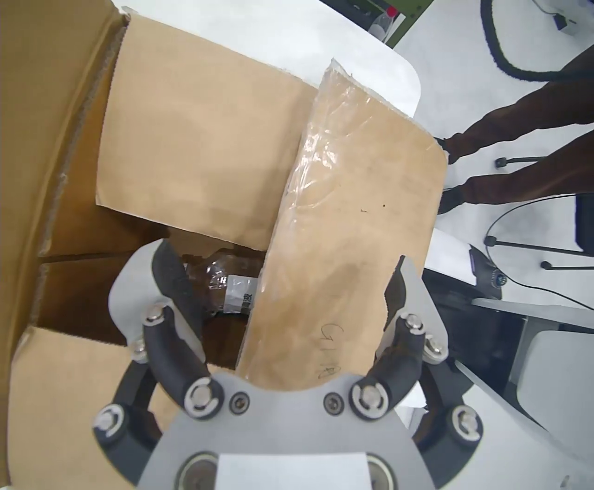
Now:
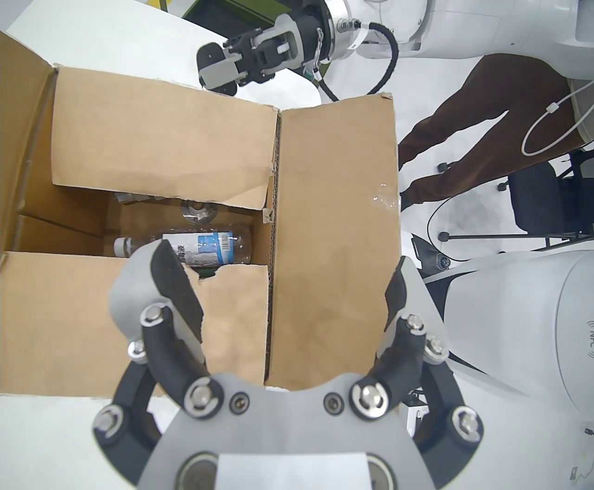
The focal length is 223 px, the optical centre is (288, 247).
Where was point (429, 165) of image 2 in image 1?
[486, 159]
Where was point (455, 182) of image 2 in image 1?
[525, 187]
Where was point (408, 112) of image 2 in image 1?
[471, 94]
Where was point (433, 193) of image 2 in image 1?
[489, 194]
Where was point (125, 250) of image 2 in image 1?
hidden
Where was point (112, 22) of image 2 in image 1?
out of view
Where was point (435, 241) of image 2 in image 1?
[481, 244]
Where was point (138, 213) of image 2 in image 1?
[194, 235]
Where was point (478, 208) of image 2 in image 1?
[530, 211]
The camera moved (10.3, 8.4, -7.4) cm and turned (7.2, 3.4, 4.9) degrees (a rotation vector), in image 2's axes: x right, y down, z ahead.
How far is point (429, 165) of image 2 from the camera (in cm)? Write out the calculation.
In image 1: (486, 159)
Lens distortion: too large to triangulate
Depth by eye ≈ 135.9 cm
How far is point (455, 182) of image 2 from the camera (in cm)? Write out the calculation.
In image 1: (525, 187)
Lens distortion: too large to triangulate
Depth by eye ≈ 90.4 cm
